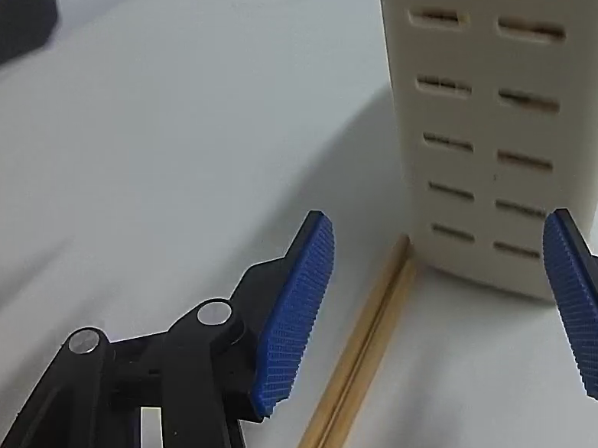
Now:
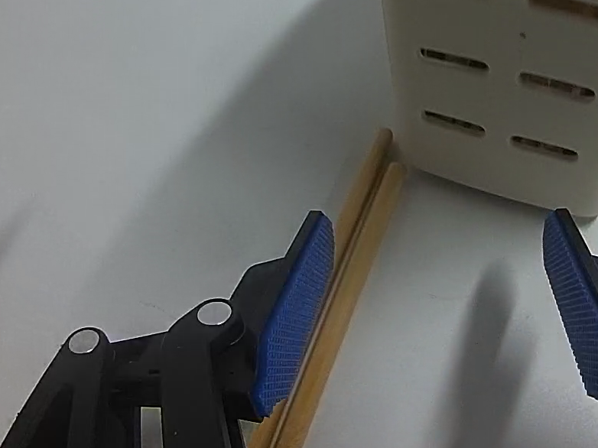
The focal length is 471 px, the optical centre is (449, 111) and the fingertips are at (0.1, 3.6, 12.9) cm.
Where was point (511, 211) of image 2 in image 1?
[505, 300]
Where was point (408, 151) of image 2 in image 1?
[421, 250]
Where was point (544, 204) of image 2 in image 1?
[527, 298]
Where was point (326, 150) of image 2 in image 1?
[354, 255]
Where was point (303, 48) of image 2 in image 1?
[338, 167]
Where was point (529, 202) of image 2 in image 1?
[516, 297]
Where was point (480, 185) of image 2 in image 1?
[478, 284]
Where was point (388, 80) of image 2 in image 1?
[404, 188]
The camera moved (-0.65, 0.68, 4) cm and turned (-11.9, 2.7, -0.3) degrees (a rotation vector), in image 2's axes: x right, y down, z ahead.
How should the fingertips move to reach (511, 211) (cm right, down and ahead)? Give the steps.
Match in image 1: (505, 300)
Lens distortion: too large to triangulate
Depth ~ 14.2 cm
Right of the camera = (x - centre x) * depth / focal length = (511 - 449) * 14.2 / 471 = 1.9 cm
Down from the camera = (y - centre y) * depth / focal length = (211 - 111) * 14.2 / 471 = 3.0 cm
Offset = (right, down, depth) - fingertips = (1.9, 3.0, 14.2) - (0.1, 3.6, 12.9) = (1.8, -0.6, 1.3) cm
Between the fingers? maybe
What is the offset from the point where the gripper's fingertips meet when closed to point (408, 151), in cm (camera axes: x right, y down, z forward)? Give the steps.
Match in image 1: (421, 250)
Lens distortion: small
Without the rotation = (421, 250) rotated by (11.9, -2.7, 0.3) degrees = (400, 149)
Shift in x = 400 - 408 = -8 px, too small to triangulate
Depth ~ 14.2 cm
Right of the camera = (x - centre x) * depth / focal length = (408 - 449) * 14.2 / 471 = -1.2 cm
Down from the camera = (y - centre y) * depth / focal length = (151 - 111) * 14.2 / 471 = 1.2 cm
Offset = (right, down, depth) - fingertips = (-1.2, 1.2, 14.2) - (0.1, 3.6, 12.9) = (-1.3, -2.4, 1.3) cm
Between the fingers? no
